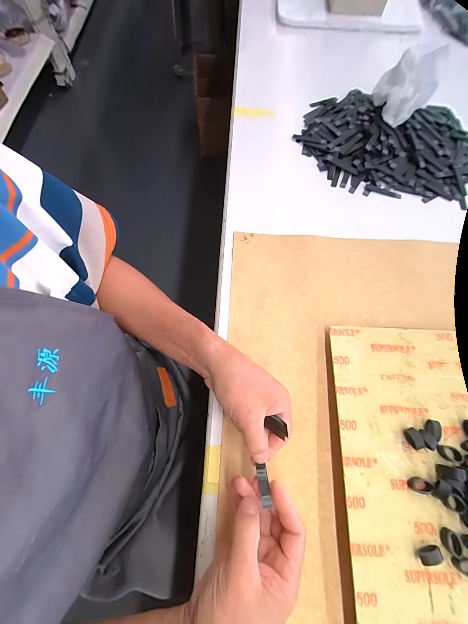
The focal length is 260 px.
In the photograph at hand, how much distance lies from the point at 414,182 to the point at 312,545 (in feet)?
1.695

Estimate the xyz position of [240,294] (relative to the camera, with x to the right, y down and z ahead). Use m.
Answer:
(0.009, -0.024, 0.364)

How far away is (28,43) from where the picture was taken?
1.223 meters

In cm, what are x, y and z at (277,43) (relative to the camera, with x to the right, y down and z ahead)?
(9.7, -59.7, 57.8)

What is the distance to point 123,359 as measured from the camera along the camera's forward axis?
283 millimetres

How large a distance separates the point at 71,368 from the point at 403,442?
13.27 inches

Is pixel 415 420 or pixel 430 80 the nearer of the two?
pixel 415 420

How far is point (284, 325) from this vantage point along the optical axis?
348 mm

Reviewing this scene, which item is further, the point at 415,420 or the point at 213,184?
the point at 213,184

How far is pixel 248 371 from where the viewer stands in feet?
0.828

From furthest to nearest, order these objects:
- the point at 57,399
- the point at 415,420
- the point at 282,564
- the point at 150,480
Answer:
the point at 150,480 → the point at 415,420 → the point at 282,564 → the point at 57,399

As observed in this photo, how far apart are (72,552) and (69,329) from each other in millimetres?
179

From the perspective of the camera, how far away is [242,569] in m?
0.204

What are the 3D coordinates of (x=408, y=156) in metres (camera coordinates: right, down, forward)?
(0.284, -0.253, 0.423)

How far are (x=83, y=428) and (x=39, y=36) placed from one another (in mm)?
1930

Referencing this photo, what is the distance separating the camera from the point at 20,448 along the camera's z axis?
0.166 m

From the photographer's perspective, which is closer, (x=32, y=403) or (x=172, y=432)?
(x=32, y=403)

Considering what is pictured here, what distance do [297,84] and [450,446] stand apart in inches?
33.65

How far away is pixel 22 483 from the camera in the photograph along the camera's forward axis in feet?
0.540

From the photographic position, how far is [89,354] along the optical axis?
0.751 ft

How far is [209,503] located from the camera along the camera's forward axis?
0.908 feet

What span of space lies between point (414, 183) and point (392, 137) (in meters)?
0.086

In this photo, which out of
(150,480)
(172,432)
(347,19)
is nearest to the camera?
(150,480)
